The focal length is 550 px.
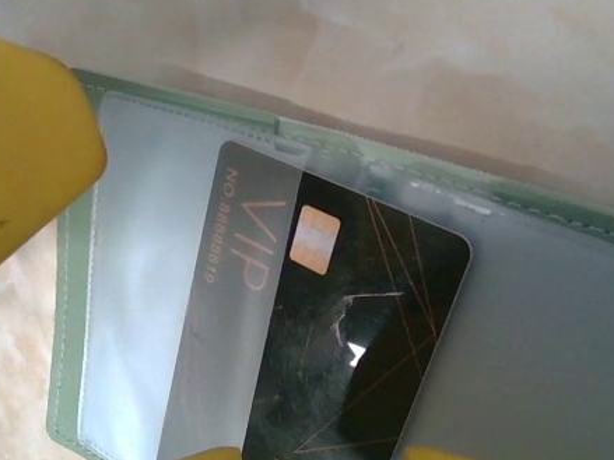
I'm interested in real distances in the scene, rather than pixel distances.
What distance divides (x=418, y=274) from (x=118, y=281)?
0.281 feet

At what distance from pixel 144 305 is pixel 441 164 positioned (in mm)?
84

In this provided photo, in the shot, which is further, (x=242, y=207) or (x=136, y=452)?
(x=136, y=452)

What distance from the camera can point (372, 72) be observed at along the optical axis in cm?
10.1

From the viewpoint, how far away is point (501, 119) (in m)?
0.089

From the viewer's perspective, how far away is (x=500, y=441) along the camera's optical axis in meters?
0.092

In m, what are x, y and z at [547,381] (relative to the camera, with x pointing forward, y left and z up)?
(0.088, -0.040, -0.025)

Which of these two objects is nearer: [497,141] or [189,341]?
[497,141]

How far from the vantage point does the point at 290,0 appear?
0.109 meters

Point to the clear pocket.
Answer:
(174, 302)

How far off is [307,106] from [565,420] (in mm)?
73

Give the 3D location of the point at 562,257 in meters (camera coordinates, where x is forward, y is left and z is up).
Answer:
(0.086, -0.041, -0.004)

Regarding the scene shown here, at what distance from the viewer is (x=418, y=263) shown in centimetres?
9.6

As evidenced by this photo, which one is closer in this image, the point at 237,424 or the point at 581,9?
the point at 581,9

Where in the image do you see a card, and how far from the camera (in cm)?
(347, 330), 10.4 cm

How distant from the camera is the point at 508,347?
91 mm

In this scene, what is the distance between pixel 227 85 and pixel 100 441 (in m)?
0.111

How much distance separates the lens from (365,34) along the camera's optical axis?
0.101 meters

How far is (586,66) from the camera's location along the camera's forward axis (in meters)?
0.082
